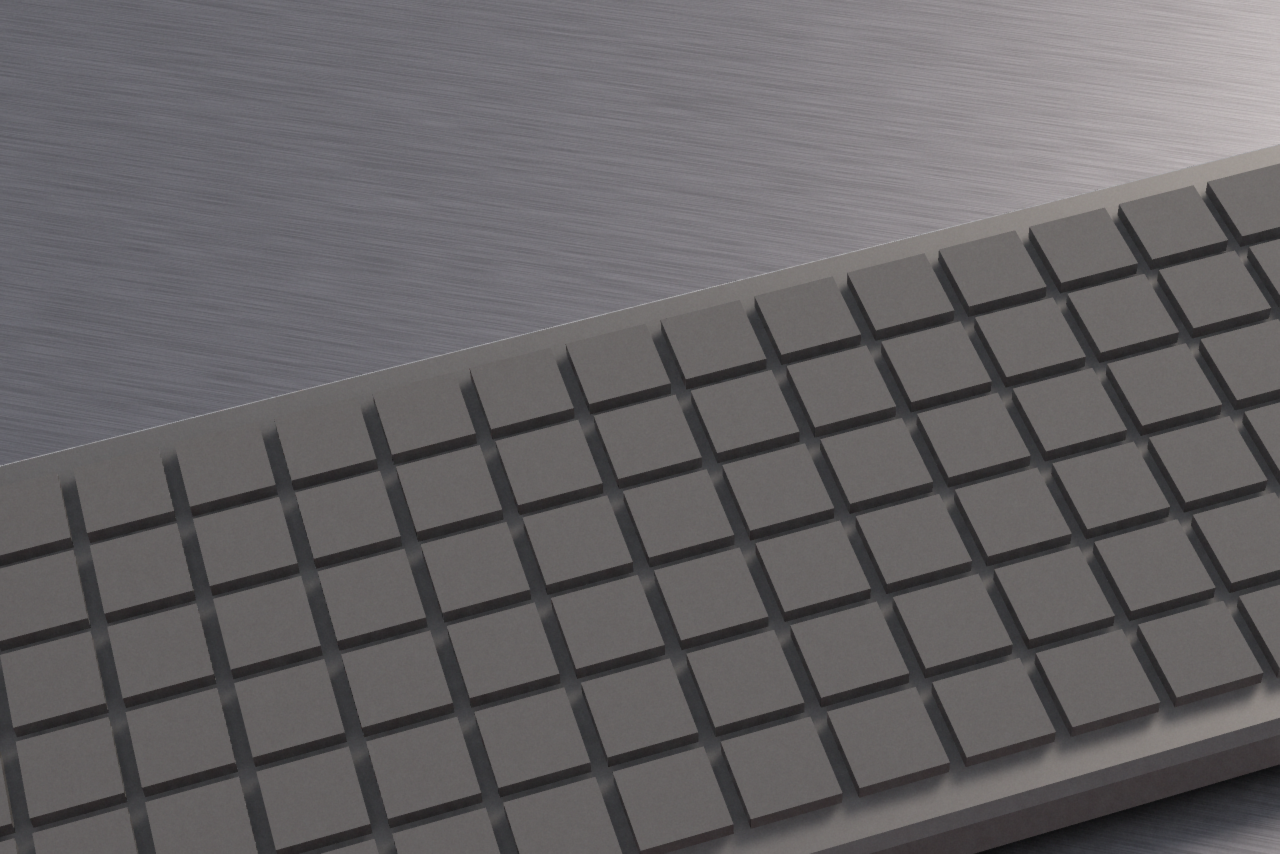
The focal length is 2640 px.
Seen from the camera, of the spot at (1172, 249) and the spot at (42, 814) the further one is the spot at (1172, 249).
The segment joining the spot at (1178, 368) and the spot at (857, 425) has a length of 2.4 inches.
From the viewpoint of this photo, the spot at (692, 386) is 19.7 inches away.
